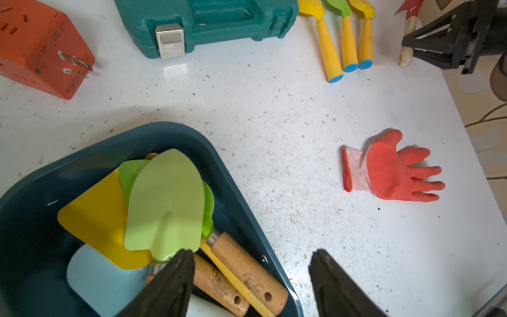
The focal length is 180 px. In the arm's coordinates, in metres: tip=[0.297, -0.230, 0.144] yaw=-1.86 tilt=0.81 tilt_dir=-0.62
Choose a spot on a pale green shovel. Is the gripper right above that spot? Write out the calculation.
Pale green shovel: at (167, 203)
Going straight down, the gripper lands at: (222, 237)
Error right in the picture ≈ -0.056 m
Error up in the picture ≈ 0.031 m
Picture right, in the arm's axes = (cos(yaw), sin(yaw)) = (cos(-1.86), sin(-1.86)) = (-0.285, -0.958)
Picture up, in the arm's axes = (-sin(yaw), cos(yaw)) = (0.958, -0.285)
Move = error right × picture right + error up × picture up = -0.056 × (-0.285, -0.958) + 0.031 × (0.958, -0.285) = (0.046, 0.045) m
Goal = tip + move = (0.297, -0.230) + (0.046, 0.045) = (0.343, -0.185) m
Distance to move = √(0.046² + 0.045²) = 0.064 m
Lined up (within 0.02 m)? 0.064 ≥ 0.02, so no
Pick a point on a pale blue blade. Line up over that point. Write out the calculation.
Pale blue blade: at (101, 279)
Going straight down, the gripper lands at: (222, 237)
Error right in the picture ≈ -0.106 m
Error up in the picture ≈ -0.034 m
Picture right, in the arm's axes = (cos(yaw), sin(yaw)) = (cos(-1.86), sin(-1.86)) = (-0.285, -0.958)
Picture up, in the arm's axes = (-sin(yaw), cos(yaw)) = (0.958, -0.285)
Move = error right × picture right + error up × picture up = -0.106 × (-0.285, -0.958) + (-0.034) × (0.958, -0.285) = (-0.002, 0.111) m
Goal = tip + move = (0.297, -0.230) + (-0.002, 0.111) = (0.295, -0.119) m
Distance to move = √((-0.002)² + 0.111²) = 0.111 m
Lined up to begin with (within 0.02 m)? 0.111 ≥ 0.02, so no
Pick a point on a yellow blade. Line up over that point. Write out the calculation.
Yellow blade: at (93, 219)
Going straight down, the gripper lands at: (222, 237)
Error right in the picture ≈ -0.112 m
Error up in the picture ≈ 0.017 m
Picture right, in the arm's axes = (cos(yaw), sin(yaw)) = (cos(-1.86), sin(-1.86)) = (-0.285, -0.958)
Picture up, in the arm's axes = (-sin(yaw), cos(yaw)) = (0.958, -0.285)
Move = error right × picture right + error up × picture up = -0.112 × (-0.285, -0.958) + 0.017 × (0.958, -0.285) = (0.048, 0.102) m
Goal = tip + move = (0.297, -0.230) + (0.048, 0.102) = (0.345, -0.128) m
Distance to move = √(0.048² + 0.102²) = 0.113 m
Lined up to begin with (within 0.02 m)? 0.113 ≥ 0.02, so no
